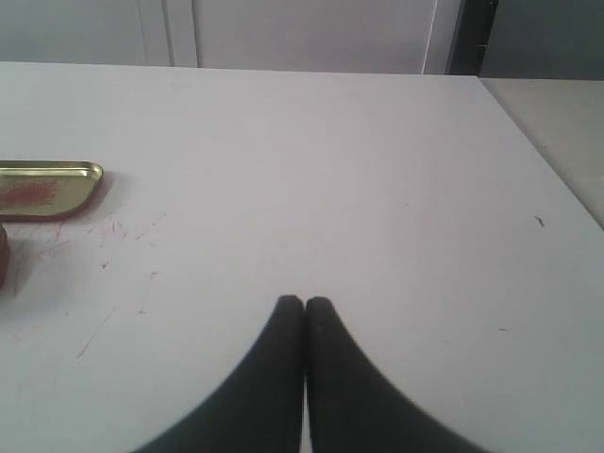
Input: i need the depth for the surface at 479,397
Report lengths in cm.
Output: 28.4
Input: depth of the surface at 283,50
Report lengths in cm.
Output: 80.1
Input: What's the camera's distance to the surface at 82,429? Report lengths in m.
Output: 0.260
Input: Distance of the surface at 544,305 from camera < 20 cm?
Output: No.
